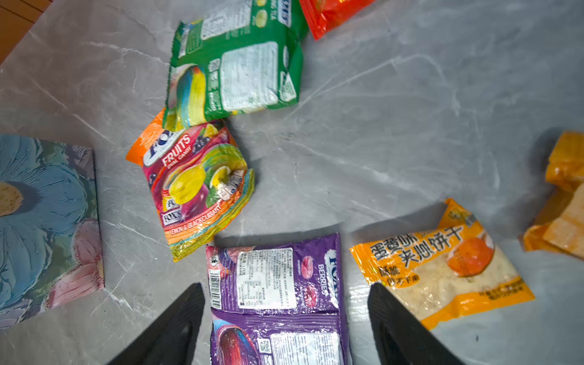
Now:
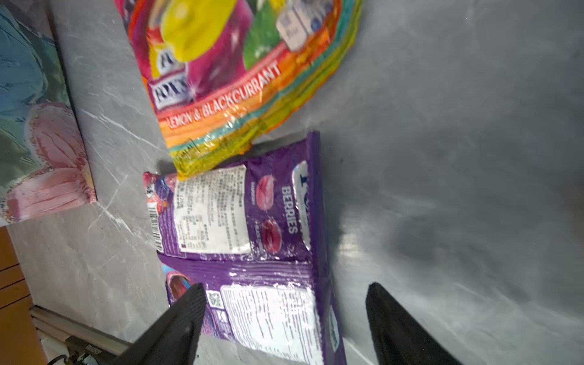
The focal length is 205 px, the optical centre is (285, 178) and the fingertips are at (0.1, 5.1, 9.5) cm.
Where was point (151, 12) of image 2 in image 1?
[164, 182]
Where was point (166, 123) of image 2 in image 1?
[169, 232]
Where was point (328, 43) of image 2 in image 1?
[240, 195]
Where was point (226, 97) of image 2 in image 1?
[199, 219]
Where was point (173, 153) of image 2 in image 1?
[171, 247]
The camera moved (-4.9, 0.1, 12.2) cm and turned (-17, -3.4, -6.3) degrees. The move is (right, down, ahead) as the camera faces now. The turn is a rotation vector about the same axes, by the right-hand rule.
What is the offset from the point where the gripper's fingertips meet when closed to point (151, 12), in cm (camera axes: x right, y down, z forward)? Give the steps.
In image 1: (164, 182)
Lens distortion: small, but non-square pixels can throw off triangulation
Depth by eye ≈ 10.5 cm
Right of the camera ≈ -6.9 cm
Down from the camera ≈ -8.0 cm
Offset = (right, down, depth) - fingertips = (-6.9, -8.0, 10.5) - (0.1, 5.1, 9.5) = (-7.0, -13.1, 1.0) cm
Between the fingers? no
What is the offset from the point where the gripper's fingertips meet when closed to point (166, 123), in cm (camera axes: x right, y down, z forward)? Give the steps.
In image 1: (169, 232)
Lens distortion: small, but non-square pixels can throw off triangulation
Depth by eye ≈ 11.4 cm
Right of the camera ≈ -6.6 cm
Down from the camera ≈ -2.8 cm
Offset = (right, down, depth) - fingertips = (-6.6, -2.8, 11.4) - (0.1, 5.1, 9.5) = (-6.7, -7.9, 1.9) cm
Between the fingers? no
